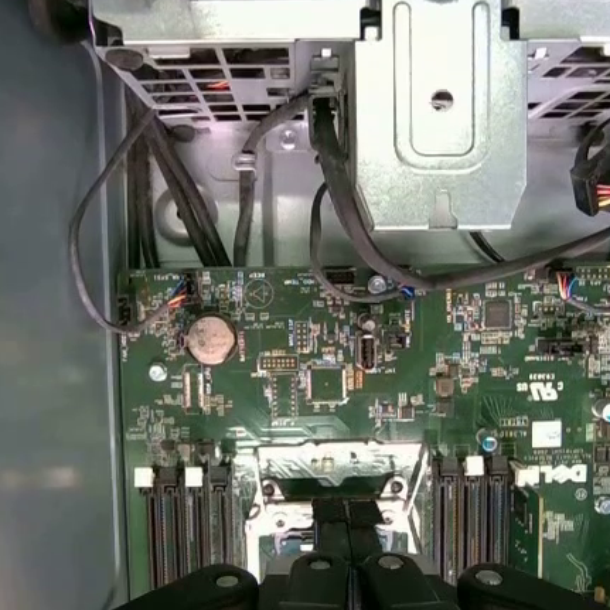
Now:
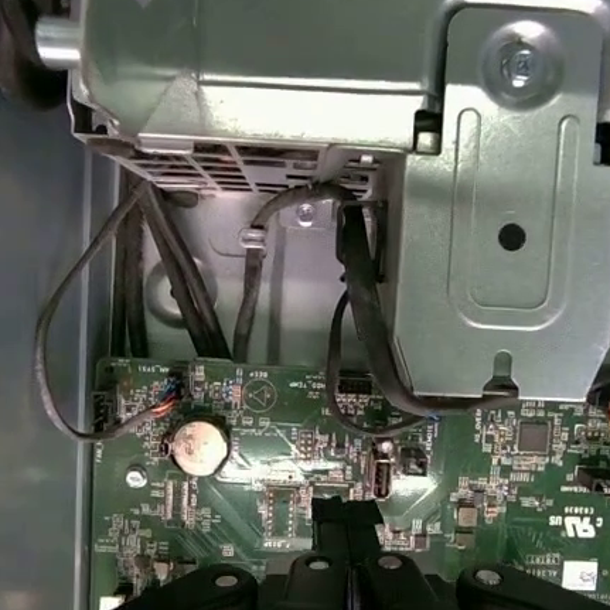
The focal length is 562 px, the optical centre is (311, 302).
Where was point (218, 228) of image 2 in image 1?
[214, 158]
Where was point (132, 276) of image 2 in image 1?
[143, 204]
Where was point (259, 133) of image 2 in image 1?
[240, 35]
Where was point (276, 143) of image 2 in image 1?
[254, 42]
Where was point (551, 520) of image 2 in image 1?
[518, 386]
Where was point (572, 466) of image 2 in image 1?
[533, 338]
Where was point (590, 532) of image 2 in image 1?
[553, 395]
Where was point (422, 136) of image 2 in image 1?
[367, 30]
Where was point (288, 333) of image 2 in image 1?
[280, 244]
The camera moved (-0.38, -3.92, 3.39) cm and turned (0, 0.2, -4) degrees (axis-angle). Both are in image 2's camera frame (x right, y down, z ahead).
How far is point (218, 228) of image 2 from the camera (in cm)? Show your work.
In image 1: (214, 158)
Lens distortion: small
With the camera's turn undone = (214, 158) rotated by (0, -0.2, 4) degrees = (222, 151)
Shift in y = 151 − 228 = -77 px
Pixels from centre = 151 − 302 = -151 px
Depth = (focal length × move down − pixels from centre × move ahead) ÷ shift = (562 × (-3.92) − (-151) × 3.39) ÷ (-77) = (-2203.04 − (-511.89)) ÷ (-77) = -1691.15 ÷ (-77) = 22.0 cm
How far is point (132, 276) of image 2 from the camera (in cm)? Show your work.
In image 1: (143, 204)
Lens distortion: small
With the camera's turn undone = (143, 204) rotated by (0, -0.2, 4) degrees = (148, 192)
Shift in y = 192 − 276 = -84 px
Pixels from centre = 192 − 302 = -110 px
Depth = (focal length × move down − pixels from centre × move ahead) ÷ shift = (562 × (-3.92) − (-110) × 3.39) ÷ (-84) = (-2203.04 − (-372.9)) ÷ (-84) = -1830.14 ÷ (-84) = 21.8 cm
